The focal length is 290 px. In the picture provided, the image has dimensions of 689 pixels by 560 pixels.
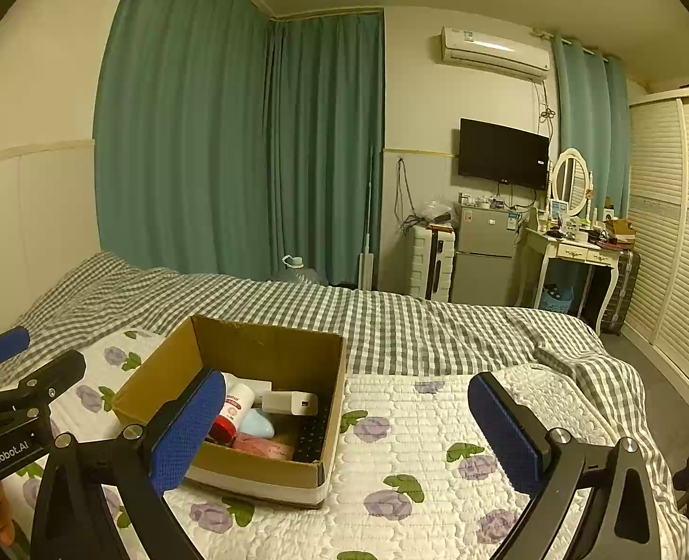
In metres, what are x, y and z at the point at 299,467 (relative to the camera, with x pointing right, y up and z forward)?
(-0.036, -0.146, 0.191)

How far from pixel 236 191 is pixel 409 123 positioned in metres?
1.353

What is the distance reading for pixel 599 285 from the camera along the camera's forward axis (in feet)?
5.612

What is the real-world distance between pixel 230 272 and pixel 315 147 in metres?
1.176

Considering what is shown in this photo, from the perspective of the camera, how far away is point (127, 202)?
0.969m

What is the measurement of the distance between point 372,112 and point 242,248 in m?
1.420

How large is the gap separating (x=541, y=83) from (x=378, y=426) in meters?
2.666

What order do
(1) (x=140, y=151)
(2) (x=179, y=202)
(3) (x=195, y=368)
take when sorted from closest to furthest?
(3) (x=195, y=368)
(1) (x=140, y=151)
(2) (x=179, y=202)

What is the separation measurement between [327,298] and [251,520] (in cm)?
45.7

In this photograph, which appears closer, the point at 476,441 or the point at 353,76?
the point at 476,441

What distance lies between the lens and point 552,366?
0.354 m

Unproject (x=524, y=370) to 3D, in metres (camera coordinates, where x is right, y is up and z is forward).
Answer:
(0.287, -0.143, 0.386)

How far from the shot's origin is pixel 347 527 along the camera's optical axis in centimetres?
20.6

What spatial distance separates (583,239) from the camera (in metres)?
1.567

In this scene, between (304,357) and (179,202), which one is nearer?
(304,357)

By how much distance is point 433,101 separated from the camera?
72.28 inches

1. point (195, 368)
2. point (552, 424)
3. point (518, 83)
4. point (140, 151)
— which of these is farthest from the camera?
point (518, 83)

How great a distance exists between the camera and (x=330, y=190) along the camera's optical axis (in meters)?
2.253

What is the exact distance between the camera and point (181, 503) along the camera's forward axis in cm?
19.8

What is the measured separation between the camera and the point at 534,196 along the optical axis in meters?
1.849

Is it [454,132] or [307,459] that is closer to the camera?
[307,459]

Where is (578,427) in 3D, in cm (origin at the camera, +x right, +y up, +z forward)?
(27.5, -17.1, 22.5)

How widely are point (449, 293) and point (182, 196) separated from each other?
5.684 ft
